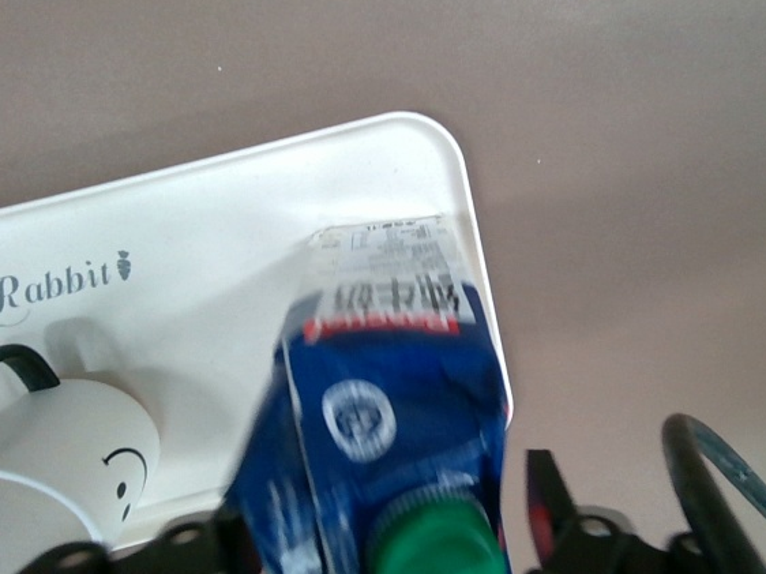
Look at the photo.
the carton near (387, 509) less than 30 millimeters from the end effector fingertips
No

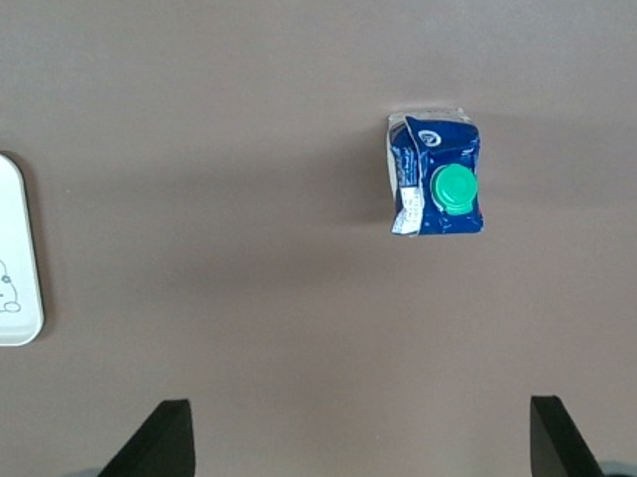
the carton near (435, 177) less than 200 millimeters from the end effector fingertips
No

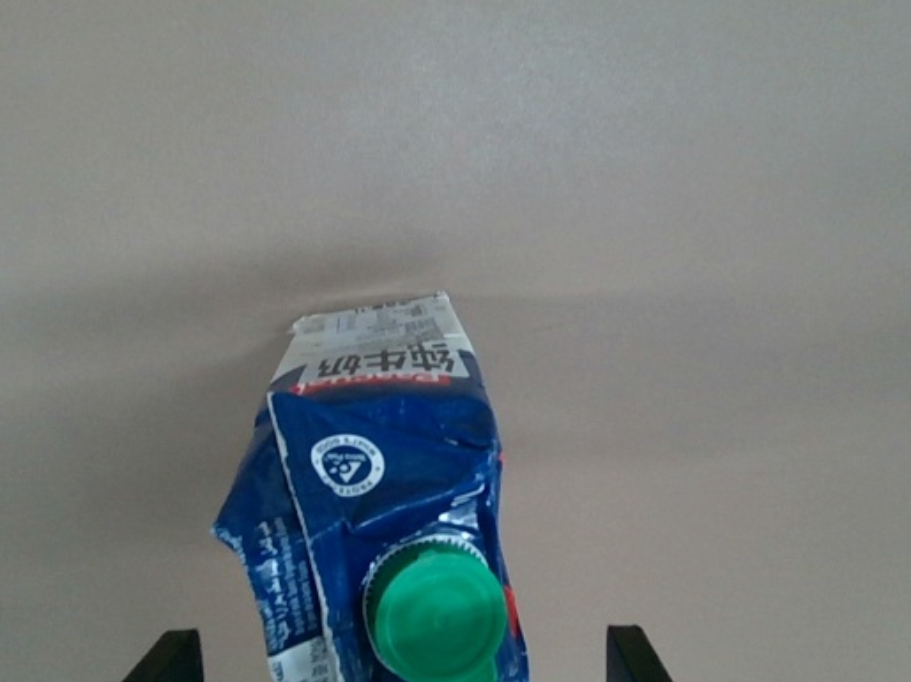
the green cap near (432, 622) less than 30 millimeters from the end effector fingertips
Yes

